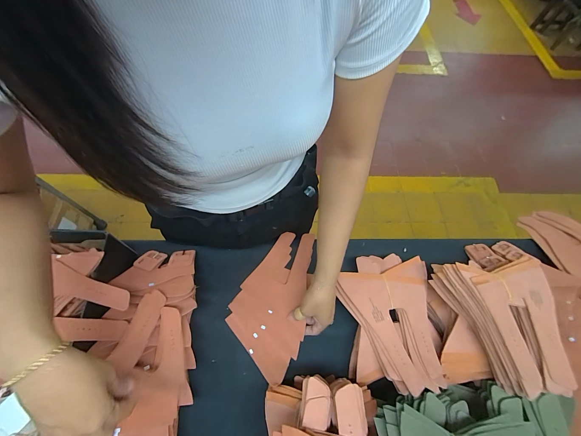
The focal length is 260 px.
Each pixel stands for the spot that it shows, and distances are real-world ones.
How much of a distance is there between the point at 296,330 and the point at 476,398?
12.20 inches

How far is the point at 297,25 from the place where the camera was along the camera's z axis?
178mm

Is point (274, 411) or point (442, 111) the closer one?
point (274, 411)

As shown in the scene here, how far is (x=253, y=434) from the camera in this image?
41.6 centimetres

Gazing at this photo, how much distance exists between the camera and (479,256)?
554 millimetres

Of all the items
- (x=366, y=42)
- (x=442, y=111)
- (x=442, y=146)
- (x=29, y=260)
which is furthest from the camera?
(x=442, y=111)

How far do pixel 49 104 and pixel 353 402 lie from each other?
0.44 metres

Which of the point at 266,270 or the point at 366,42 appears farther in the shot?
the point at 266,270

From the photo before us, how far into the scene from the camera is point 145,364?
1.334ft

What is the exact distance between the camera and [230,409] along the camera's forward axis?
1.415 feet

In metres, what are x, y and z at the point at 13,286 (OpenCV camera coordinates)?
(-0.263, 0.065, 0.243)

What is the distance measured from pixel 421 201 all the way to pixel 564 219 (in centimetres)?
93.8

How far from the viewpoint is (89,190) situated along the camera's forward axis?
1332 mm

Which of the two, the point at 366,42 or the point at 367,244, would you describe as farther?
the point at 367,244

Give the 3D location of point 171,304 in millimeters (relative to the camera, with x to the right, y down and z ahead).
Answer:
(-206, 149, 441)

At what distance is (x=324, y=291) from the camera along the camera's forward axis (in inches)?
16.47

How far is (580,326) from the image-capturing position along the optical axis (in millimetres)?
455

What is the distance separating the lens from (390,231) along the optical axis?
140.9cm

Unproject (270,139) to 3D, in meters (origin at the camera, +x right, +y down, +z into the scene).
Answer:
(-0.019, -0.072, 0.234)

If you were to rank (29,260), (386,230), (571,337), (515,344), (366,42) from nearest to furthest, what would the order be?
(366,42)
(29,260)
(515,344)
(571,337)
(386,230)

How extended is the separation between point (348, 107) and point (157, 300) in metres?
0.42

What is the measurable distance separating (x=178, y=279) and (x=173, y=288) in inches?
0.85

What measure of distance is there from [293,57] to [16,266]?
1.074ft
